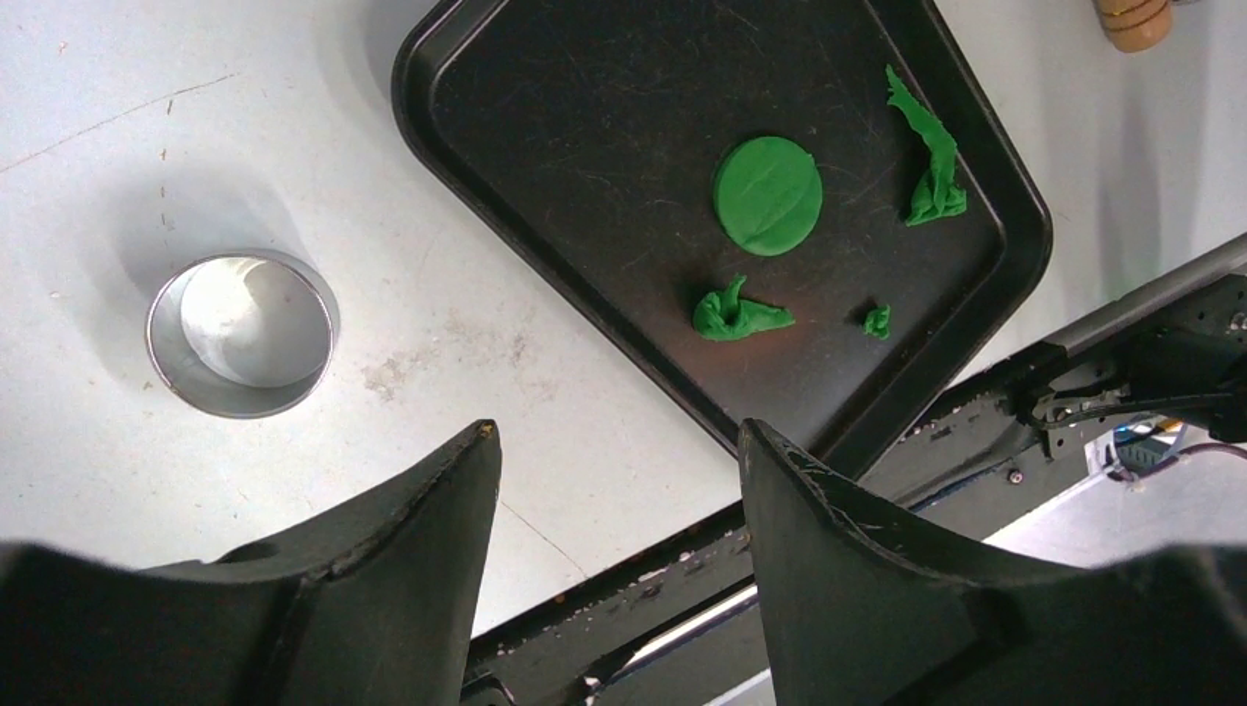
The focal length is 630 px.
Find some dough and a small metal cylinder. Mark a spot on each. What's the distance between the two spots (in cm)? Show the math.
Dough: at (768, 183), depth: about 34.2 cm
Small metal cylinder: at (244, 309), depth: about 28.7 cm
Difference in the image plane: about 26.1 cm
Depth difference = 34.2 - 28.7 = 5.5 cm
Straight-line distance = sqrt(difference in the image plane^2 + depth difference^2) = sqrt(26.1^2 + 5.5^2) = 26.7 cm
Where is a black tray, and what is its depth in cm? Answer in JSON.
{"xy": [578, 103], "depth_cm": 30.6}
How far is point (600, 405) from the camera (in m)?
0.353
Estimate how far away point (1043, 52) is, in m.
0.378
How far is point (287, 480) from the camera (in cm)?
31.3
